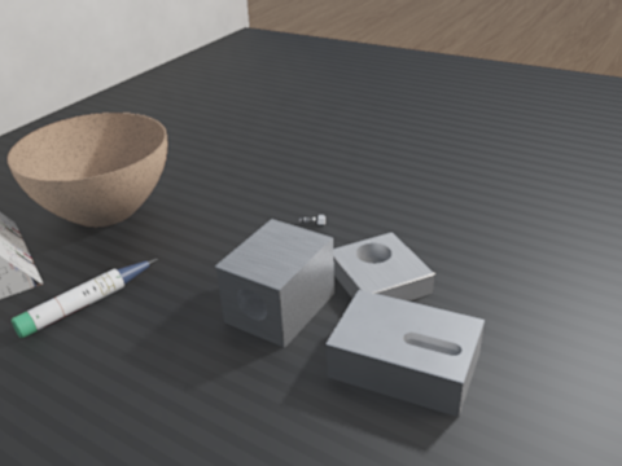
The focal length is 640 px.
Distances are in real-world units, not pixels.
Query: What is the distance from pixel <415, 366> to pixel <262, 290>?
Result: 127 mm
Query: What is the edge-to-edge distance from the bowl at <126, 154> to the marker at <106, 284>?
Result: 73 mm
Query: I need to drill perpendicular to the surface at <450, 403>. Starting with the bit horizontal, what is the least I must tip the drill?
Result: 0 degrees
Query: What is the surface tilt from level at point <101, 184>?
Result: 82 degrees
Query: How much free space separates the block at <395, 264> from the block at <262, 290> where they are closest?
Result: 12 mm
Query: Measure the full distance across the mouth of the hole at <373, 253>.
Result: 33 mm
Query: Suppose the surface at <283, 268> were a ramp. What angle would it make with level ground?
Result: 0 degrees
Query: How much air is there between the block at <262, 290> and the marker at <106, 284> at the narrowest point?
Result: 104 mm
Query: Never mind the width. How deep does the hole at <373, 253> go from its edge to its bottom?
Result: 16 mm
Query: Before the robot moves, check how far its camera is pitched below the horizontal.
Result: 33 degrees
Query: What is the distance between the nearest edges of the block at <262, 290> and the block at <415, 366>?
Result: 36 mm
